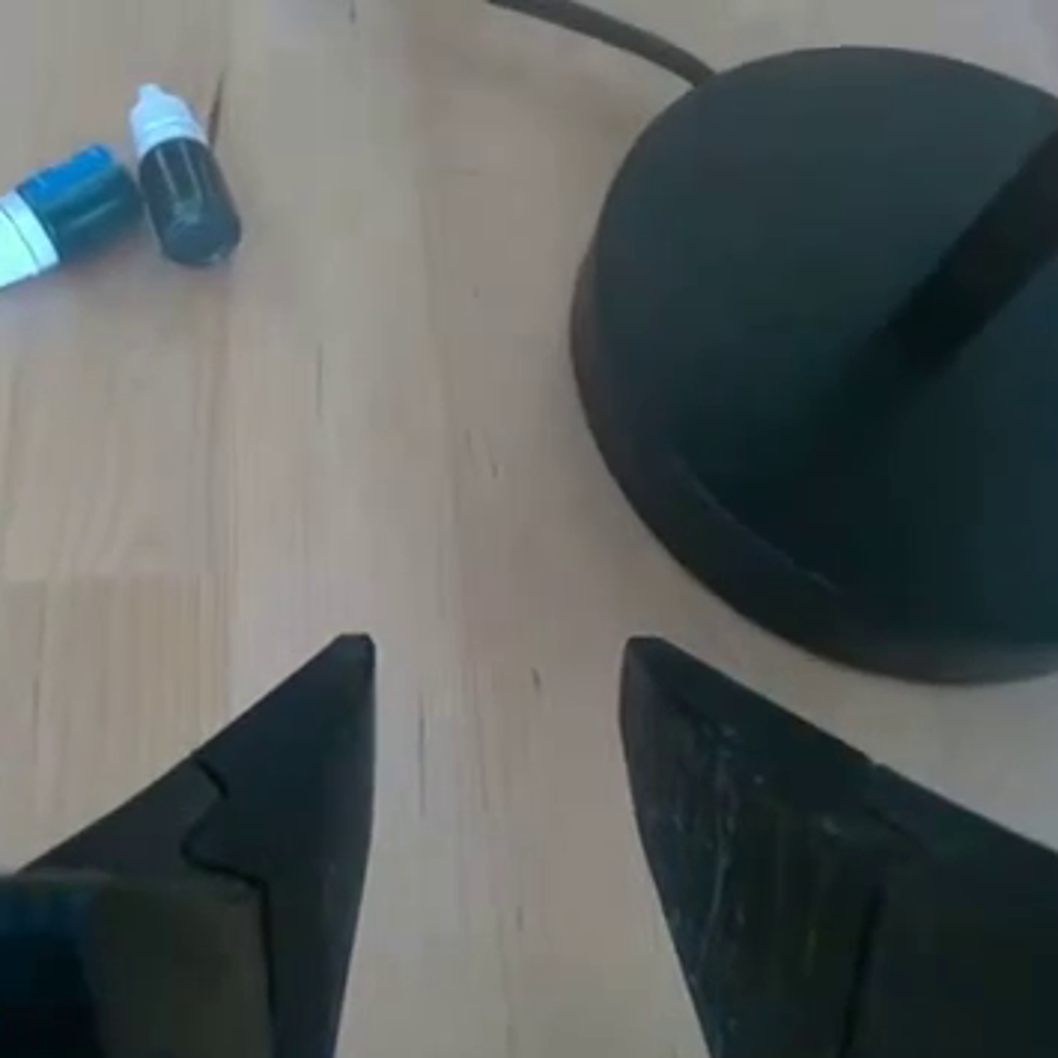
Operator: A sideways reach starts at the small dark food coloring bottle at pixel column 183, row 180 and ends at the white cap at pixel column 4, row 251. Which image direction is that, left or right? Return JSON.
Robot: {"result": "left"}
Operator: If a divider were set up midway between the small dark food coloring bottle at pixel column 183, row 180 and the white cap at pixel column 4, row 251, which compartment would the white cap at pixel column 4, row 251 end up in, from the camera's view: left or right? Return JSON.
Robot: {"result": "left"}
